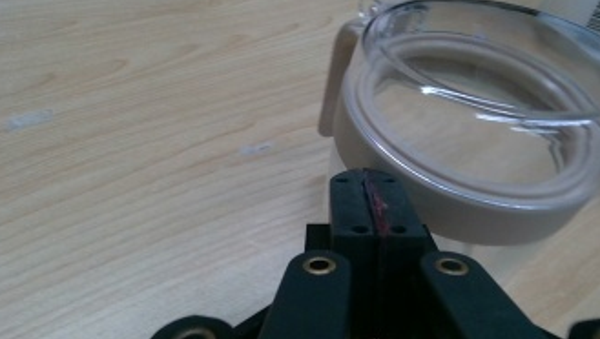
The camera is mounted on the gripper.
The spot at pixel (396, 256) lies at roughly 7.9 cm from the camera.
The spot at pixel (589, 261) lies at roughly 18.9 cm from the camera.
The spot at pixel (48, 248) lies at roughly 17.6 cm from the camera.
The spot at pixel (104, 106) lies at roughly 24.0 cm from the camera.
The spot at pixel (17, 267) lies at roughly 17.0 cm from the camera.
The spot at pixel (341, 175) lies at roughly 11.7 cm from the camera.
